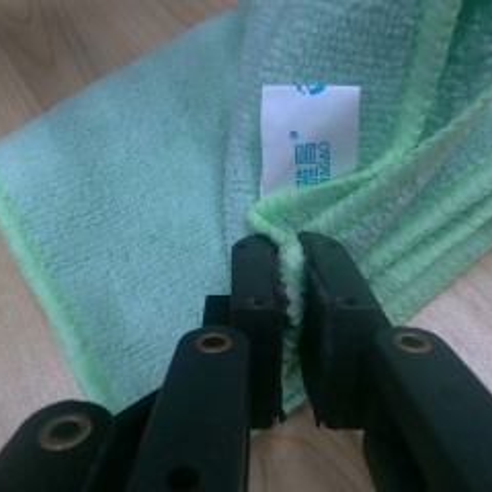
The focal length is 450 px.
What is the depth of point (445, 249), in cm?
9.2
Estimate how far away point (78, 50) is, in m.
0.186
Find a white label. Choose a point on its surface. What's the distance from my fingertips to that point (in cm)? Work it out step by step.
Where the fingertips would meet: at (280, 271), depth ≈ 11.2 cm
White label: at (310, 136), depth ≈ 9.8 cm
Forward = object depth - fingertip depth = 9.8 - 11.2 = -1.4 cm
Right of the fingertips ≈ 0.6 cm
Down from the fingertips ≈ -3.1 cm
Distance = √(forward² + right² + down²) = √((-1.4)² + 0.6² + (-3.1)²) = 3.5 cm
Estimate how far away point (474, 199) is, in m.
0.088
